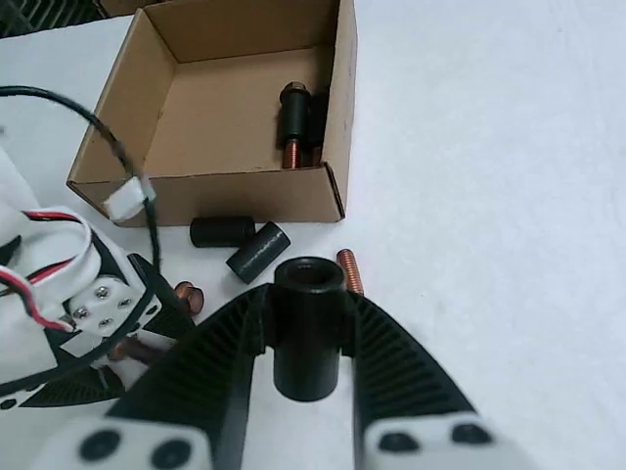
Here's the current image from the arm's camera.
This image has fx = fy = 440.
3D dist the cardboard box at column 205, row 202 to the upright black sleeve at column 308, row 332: 0.15 metres.
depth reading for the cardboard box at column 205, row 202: 0.25 metres.
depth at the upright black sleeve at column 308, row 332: 0.12 metres.
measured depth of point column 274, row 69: 0.33 metres.
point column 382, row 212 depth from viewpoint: 0.25 metres.
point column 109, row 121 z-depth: 0.28 metres.
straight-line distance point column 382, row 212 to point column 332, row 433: 0.12 metres.
